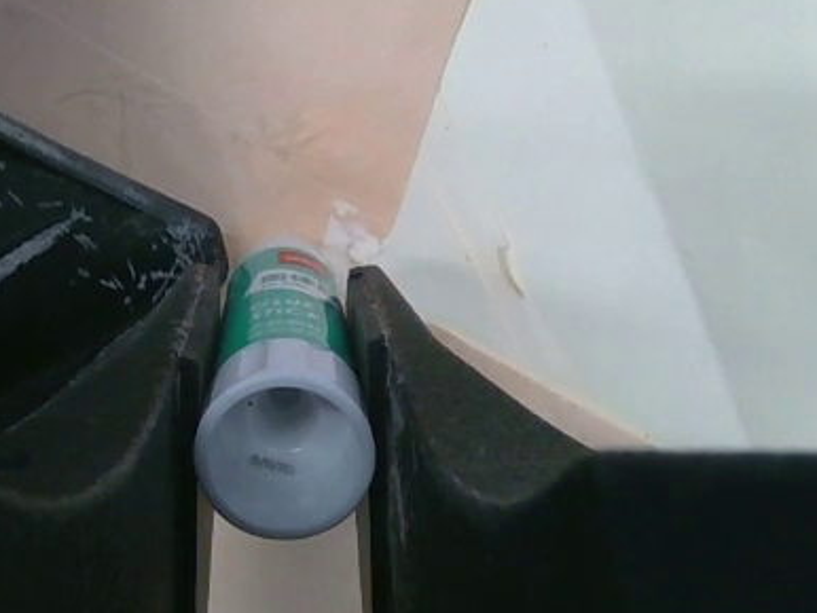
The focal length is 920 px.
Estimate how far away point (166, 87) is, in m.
0.175
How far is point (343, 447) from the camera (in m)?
0.107
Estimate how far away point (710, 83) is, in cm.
17.0
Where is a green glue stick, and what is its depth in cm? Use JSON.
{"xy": [284, 411], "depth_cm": 10.7}
